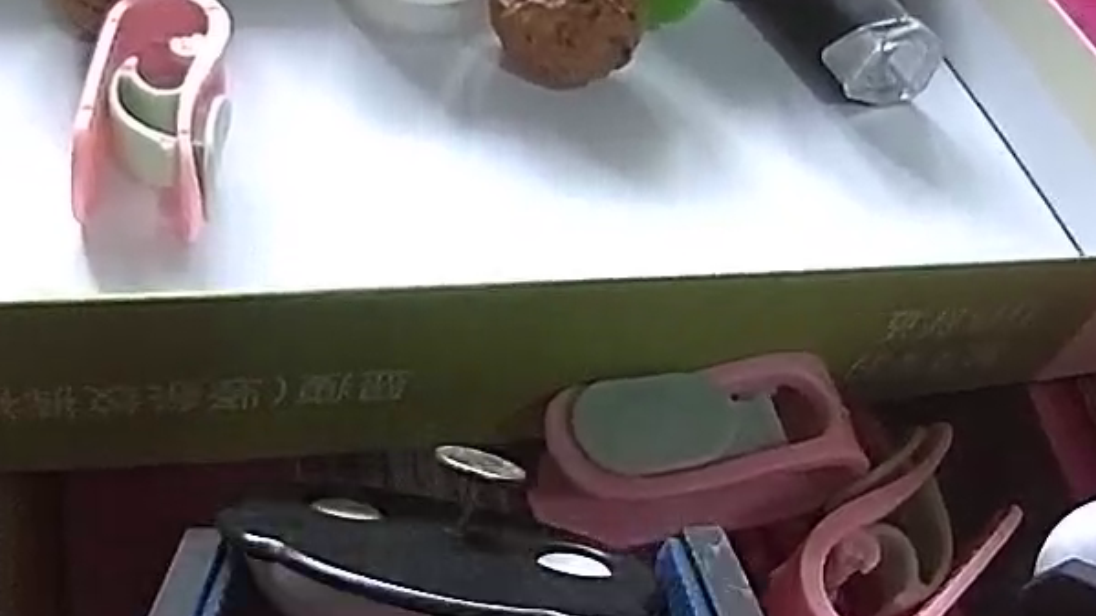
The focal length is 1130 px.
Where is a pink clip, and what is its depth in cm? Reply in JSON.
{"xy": [152, 105], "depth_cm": 17.7}
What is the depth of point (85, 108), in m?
0.17
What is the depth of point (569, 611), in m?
0.10
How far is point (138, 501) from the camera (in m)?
0.15
